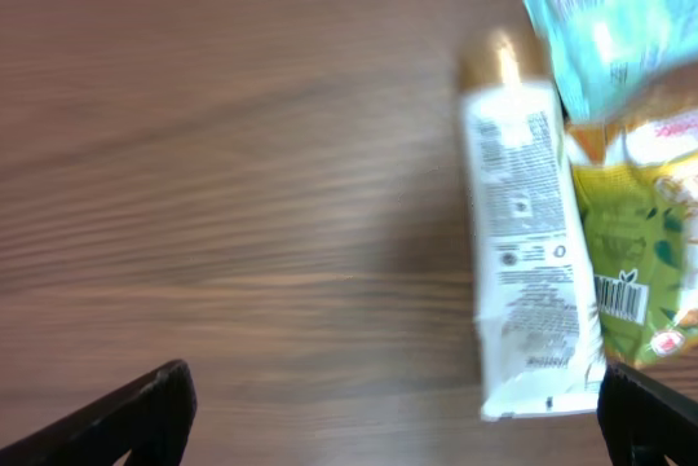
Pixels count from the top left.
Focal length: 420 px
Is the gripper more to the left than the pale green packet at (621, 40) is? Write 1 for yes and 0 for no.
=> 1
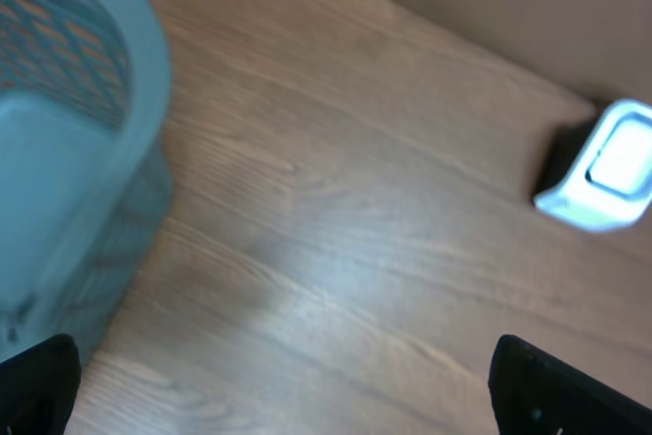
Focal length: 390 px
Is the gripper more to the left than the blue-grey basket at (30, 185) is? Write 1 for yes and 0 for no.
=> 0
